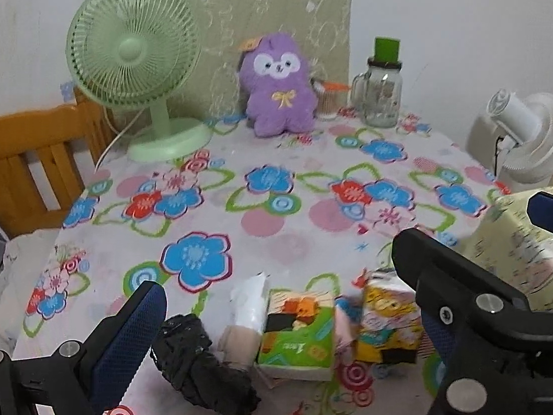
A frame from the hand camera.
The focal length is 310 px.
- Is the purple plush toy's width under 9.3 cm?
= nope
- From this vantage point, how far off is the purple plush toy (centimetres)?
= 54.4
